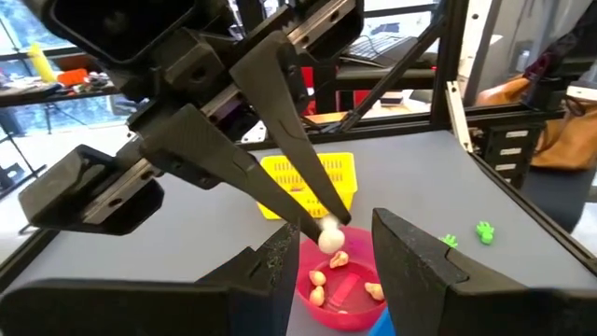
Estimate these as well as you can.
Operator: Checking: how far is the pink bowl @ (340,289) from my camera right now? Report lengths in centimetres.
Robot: Measured from the camera, the pink bowl @ (340,289) is 35.2 centimetres away.
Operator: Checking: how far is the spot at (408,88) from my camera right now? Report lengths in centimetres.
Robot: Measured from the camera, the spot at (408,88) is 90.1 centimetres away.
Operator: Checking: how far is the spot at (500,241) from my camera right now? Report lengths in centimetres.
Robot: Measured from the camera, the spot at (500,241) is 39.6 centimetres away.
